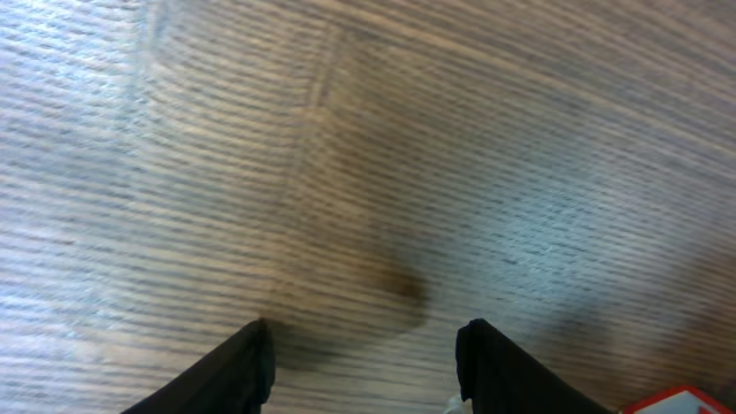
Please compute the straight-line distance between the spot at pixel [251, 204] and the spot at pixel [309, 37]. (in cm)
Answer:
Looks like 4.0 centimeters.
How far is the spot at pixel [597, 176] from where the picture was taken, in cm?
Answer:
10.6 centimeters or so.
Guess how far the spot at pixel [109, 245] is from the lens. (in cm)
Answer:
I'd estimate 8.5 centimeters.
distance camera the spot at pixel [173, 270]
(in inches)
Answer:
3.5 inches from the camera.
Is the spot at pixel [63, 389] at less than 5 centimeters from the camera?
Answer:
No.
